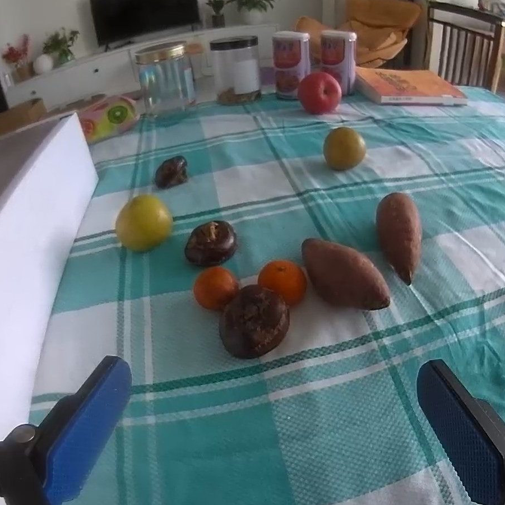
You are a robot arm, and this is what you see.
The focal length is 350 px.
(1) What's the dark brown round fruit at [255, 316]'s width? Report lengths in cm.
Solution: Roughly 4.9 cm.
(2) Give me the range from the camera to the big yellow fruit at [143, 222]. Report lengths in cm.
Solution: Roughly 28.1 cm.
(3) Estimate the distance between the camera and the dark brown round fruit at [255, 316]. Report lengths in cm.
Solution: Roughly 21.8 cm.
